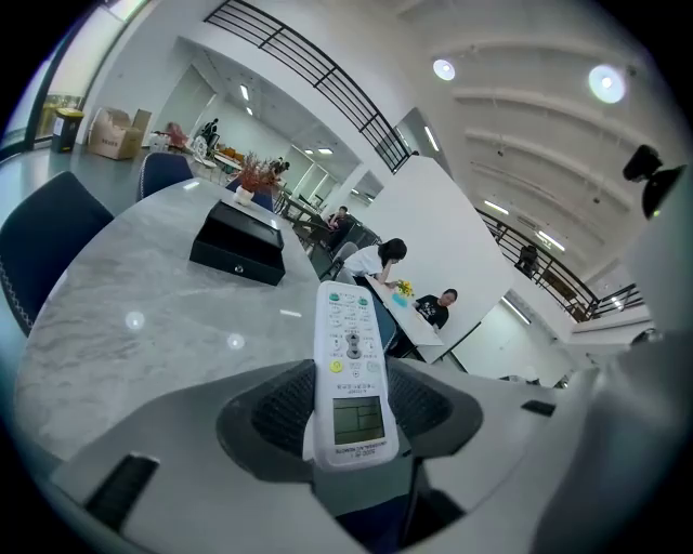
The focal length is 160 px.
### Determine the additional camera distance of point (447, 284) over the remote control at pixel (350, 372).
7.6 ft

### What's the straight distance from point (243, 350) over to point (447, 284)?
9.2 ft

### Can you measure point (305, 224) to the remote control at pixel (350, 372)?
7.6 ft

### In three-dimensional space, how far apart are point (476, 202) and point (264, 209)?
24.0 ft

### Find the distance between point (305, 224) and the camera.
7.2 ft

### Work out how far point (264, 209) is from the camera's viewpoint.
3.0 ft

